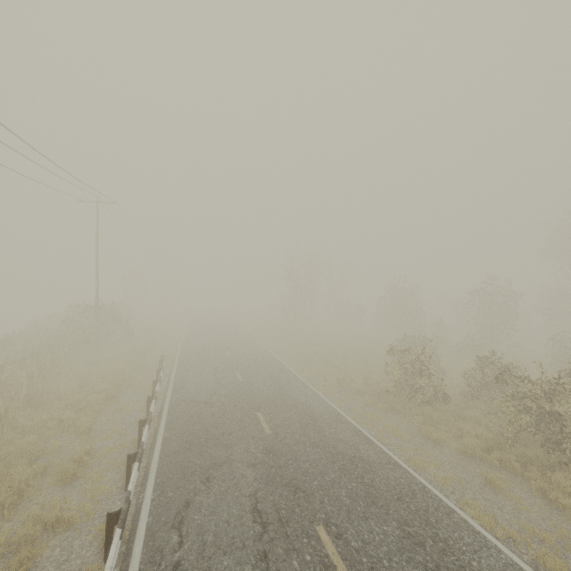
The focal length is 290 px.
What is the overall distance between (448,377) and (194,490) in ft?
55.8

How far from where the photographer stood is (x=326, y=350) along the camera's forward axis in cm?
2545

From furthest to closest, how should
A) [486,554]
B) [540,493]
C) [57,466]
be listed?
[540,493]
[57,466]
[486,554]

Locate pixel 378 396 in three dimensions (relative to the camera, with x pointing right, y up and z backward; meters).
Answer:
(4.91, -5.85, -15.03)

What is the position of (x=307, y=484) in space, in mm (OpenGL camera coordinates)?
(577, -5260, -7531)

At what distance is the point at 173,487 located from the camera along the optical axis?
7.34 meters

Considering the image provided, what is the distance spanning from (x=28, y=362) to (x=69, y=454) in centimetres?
916

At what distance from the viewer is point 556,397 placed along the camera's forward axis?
31.4 feet

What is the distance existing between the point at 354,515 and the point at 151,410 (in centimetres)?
711

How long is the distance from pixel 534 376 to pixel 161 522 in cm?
2452

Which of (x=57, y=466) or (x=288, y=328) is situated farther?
(x=288, y=328)

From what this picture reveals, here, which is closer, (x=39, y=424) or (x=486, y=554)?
(x=486, y=554)

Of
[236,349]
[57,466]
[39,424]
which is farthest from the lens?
[236,349]

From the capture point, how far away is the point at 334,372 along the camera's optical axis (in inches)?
755

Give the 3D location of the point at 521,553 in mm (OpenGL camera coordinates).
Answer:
(5024, -5708, -6078)

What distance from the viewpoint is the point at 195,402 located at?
12617 millimetres

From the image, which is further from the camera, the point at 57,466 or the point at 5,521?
the point at 57,466

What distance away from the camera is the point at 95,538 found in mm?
6008

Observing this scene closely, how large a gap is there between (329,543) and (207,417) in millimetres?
6752

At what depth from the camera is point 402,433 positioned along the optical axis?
426 inches

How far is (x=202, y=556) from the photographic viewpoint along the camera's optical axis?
18.0ft
